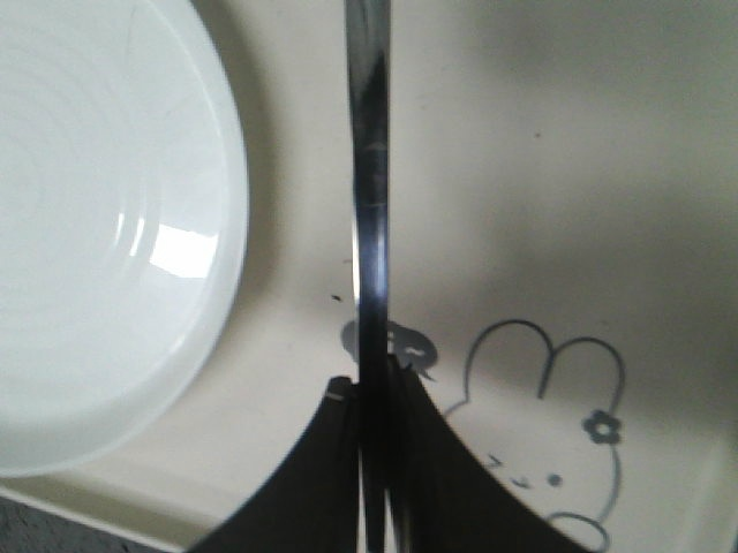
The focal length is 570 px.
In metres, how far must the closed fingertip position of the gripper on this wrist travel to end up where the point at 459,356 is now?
0.072

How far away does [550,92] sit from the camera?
0.553ft

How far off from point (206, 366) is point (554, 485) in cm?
12.1

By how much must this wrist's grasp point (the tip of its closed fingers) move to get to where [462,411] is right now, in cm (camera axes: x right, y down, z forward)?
(2.9, 1.7, 6.9)

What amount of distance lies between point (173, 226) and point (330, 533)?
140 mm

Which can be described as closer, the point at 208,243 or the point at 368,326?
the point at 368,326

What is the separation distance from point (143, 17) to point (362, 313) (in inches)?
5.13

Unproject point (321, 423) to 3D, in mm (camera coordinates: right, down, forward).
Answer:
(-7, 26, 92)

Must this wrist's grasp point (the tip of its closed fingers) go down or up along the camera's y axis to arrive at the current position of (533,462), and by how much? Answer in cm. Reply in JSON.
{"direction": "down", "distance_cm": 3.3}

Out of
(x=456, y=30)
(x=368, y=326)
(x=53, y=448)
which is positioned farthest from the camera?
(x=53, y=448)

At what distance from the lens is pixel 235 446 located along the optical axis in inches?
7.77

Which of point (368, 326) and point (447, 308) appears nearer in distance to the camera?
point (368, 326)

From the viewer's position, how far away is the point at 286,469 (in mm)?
79

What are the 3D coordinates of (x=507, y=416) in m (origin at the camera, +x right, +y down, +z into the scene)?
(0.046, 0.050, 0.184)

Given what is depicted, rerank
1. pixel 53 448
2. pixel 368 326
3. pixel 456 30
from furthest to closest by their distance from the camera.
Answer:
pixel 53 448
pixel 456 30
pixel 368 326

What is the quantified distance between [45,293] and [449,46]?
15.5cm

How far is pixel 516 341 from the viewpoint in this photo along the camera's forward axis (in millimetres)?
180

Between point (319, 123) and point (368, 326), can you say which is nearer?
point (368, 326)

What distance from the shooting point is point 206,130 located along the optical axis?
17.6cm

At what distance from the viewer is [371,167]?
0.301ft

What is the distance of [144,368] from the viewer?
18.8cm

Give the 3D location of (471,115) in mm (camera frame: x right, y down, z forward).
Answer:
(32, -45, 172)

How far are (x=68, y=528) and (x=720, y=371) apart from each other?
0.230 m

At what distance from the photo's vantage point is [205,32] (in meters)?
0.167

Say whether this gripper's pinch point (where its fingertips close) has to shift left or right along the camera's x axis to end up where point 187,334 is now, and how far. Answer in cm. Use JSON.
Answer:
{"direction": "left", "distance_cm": 5.9}

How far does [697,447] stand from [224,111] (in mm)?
177

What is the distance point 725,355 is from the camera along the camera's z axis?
17.3 cm
